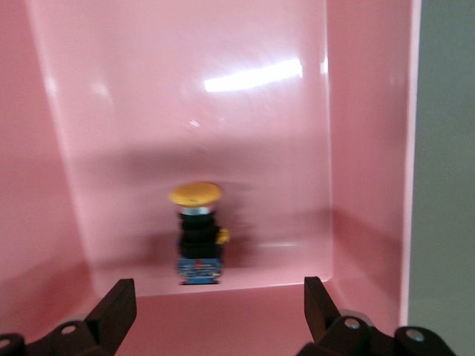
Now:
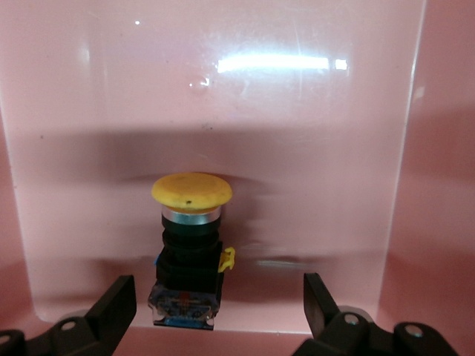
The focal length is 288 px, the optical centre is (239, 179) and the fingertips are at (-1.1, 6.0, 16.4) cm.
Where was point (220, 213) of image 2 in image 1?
[215, 206]
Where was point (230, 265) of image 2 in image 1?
[226, 240]
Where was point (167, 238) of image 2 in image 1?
[181, 225]
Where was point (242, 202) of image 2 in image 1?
[230, 197]
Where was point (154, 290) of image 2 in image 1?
[177, 260]
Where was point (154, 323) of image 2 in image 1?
[180, 284]
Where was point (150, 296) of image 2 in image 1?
[174, 265]
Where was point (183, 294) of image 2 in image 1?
[197, 261]
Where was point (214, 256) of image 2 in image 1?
[215, 233]
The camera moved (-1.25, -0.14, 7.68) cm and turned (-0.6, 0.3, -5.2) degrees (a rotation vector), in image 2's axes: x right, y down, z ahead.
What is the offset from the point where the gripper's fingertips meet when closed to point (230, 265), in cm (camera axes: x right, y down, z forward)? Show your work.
Match in image 1: (226, 240)
Lens distortion: small
Without the rotation = (226, 240) rotated by (0.6, -0.3, 5.2) degrees = (219, 235)
Disparity in y = 235 - 265 = -30 px
Pixels from centre = 235 - 179 = 56 px
Depth = (focal length · move down - pixels from centre · move ahead) / disparity = (288 · (-0.14) - 56 · 7.68) / (-30) = (-40.32 - 430.08) / (-30) = -470.4 / (-30) = 15.7 cm
Right of the camera = (x - centre x) · depth / focal length = (230 - 239) · 15.7 / 288 = -0.5 cm
Down from the camera = (y - centre y) · depth / focal length = (265 - 179) · 15.7 / 288 = 4.7 cm
From the fingertips = (right, down, depth) - fingertips = (-0.5, 4.7, 15.7) - (-1.1, 6.0, 16.4) = (0.6, -1.3, -0.7) cm
Would closing now pinch that exact spot? maybe
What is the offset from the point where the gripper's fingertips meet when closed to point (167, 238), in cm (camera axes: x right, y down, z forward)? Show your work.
Match in image 1: (181, 225)
Lens distortion: small
Without the rotation = (181, 225) rotated by (0.6, -0.3, 5.2) degrees = (176, 216)
Disparity in y = 216 - 238 = -22 px
Pixels from centre = 216 - 179 = 37 px
Depth = (focal length · move down - pixels from centre · move ahead) / disparity = (288 · (-0.14) - 37 · 7.68) / (-22) = (-40.32 - 284.16) / (-22) = -324.48 / (-22) = 14.7 cm
Right of the camera = (x - centre x) · depth / focal length = (167 - 239) · 14.7 / 288 = -3.7 cm
Down from the camera = (y - centre y) · depth / focal length = (238 - 179) · 14.7 / 288 = 3.0 cm
From the fingertips = (right, down, depth) - fingertips = (-3.7, 3.0, 14.7) - (-1.1, 6.0, 16.4) = (-2.6, -3.0, -1.7) cm
Would closing now pinch that exact spot? no
